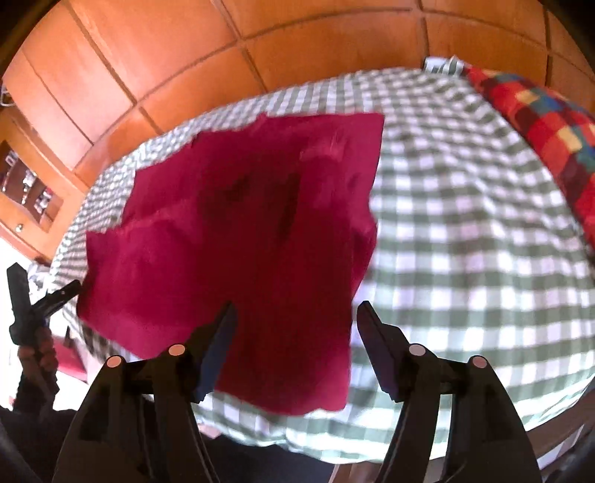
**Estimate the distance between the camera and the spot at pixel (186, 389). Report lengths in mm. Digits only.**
60

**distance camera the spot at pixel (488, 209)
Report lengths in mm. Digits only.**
152

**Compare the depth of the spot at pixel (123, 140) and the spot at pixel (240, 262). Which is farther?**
spot at pixel (123, 140)

